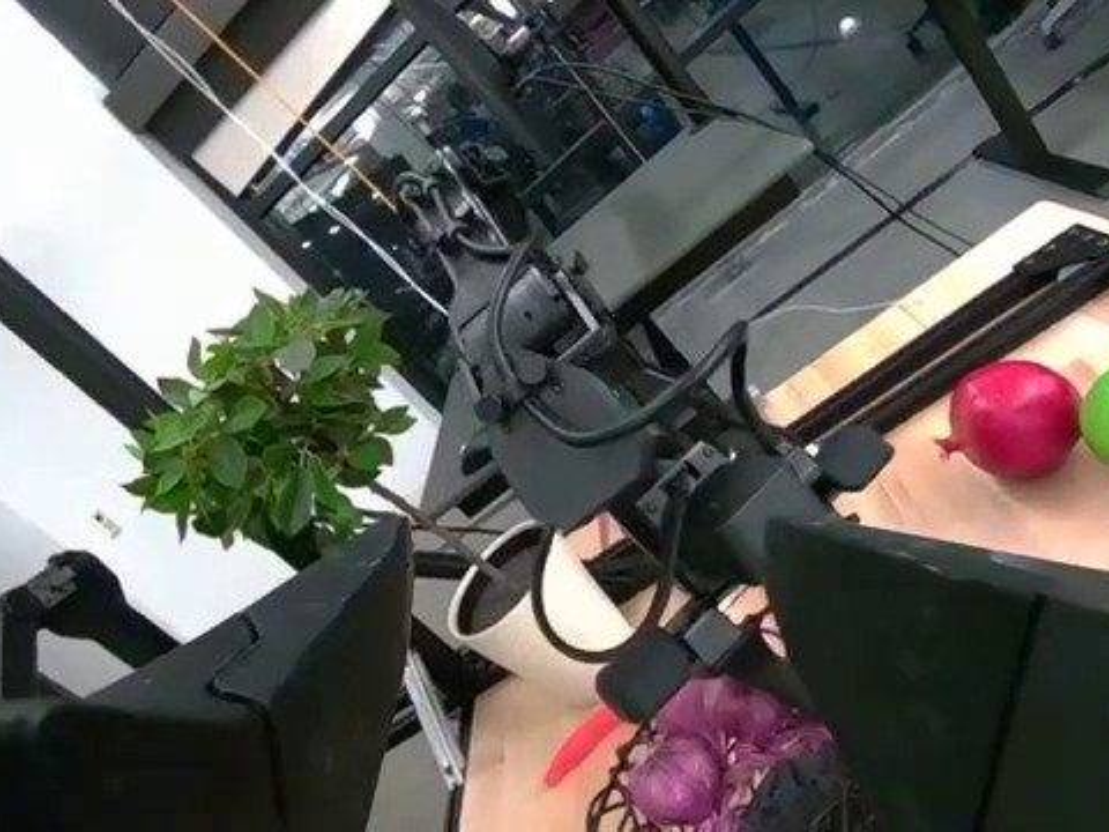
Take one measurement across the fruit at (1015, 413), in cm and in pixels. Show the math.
True size ≈ 8.1 cm
Opposite edges: (995, 475), (1032, 363)
Size in pixels = √((1032 − 995)² + (475 − 363)²) = 118 px
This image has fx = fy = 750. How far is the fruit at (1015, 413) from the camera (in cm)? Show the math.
Distance from the camera = focal length × true size / size in pixels = 750 × 8.1 / 118 = 51.5 cm
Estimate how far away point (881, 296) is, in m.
2.603
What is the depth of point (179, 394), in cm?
51.4
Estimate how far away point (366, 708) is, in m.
0.078
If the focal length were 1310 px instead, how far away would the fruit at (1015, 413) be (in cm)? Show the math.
Distance from the camera = focal length × true size / size in pixels = 1310 × 8.1 / 118 = 89.9 cm
